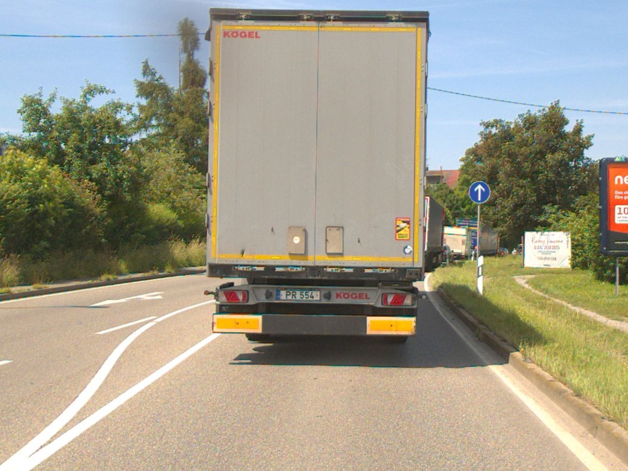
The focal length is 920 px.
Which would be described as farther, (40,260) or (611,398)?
(40,260)

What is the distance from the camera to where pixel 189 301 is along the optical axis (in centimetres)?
2077

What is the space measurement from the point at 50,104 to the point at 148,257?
6.23 m

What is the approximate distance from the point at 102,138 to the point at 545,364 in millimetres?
26282

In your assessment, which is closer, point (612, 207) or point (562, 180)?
point (612, 207)

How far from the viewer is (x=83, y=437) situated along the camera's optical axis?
22.6ft

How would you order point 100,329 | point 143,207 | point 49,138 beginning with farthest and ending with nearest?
1. point 143,207
2. point 49,138
3. point 100,329

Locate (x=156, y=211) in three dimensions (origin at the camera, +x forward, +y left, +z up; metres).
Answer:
(38.57, 6.55, 0.94)

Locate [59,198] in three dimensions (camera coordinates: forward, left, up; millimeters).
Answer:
(25968, 7103, 980)

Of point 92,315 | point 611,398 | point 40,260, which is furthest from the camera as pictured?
point 40,260

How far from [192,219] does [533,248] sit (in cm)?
1756

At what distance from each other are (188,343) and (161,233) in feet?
85.6

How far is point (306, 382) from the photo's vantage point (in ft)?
33.3

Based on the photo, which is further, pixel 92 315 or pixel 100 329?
pixel 92 315

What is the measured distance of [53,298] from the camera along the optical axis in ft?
68.8

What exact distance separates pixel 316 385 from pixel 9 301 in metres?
12.0

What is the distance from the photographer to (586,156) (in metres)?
50.0

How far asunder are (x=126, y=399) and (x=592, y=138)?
152ft

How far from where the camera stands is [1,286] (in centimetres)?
2257

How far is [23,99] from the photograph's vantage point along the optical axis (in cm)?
3144

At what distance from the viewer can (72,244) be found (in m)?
28.4

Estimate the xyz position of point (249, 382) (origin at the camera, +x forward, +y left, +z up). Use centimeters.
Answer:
(955, 67, -145)

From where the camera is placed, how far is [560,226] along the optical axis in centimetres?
4652
